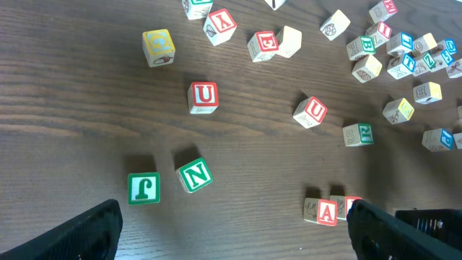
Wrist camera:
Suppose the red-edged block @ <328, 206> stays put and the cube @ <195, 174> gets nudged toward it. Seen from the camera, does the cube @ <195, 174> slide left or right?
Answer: right
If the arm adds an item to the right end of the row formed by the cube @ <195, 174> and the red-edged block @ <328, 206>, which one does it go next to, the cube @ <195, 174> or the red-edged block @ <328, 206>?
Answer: the red-edged block
